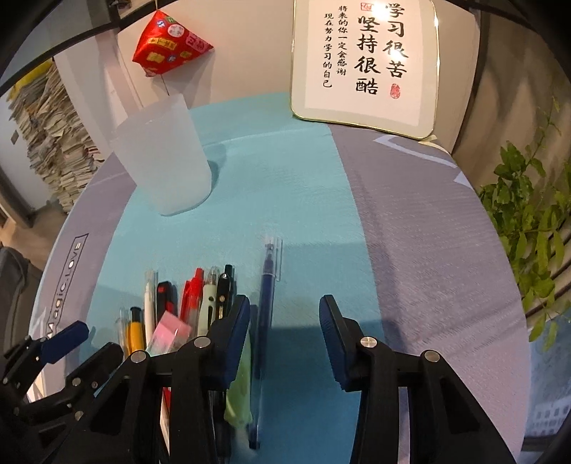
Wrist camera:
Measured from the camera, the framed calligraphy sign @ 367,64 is 7.4 in away.
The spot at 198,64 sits 16.4 in from the camera.
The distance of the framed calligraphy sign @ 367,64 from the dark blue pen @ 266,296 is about 11.2 in.
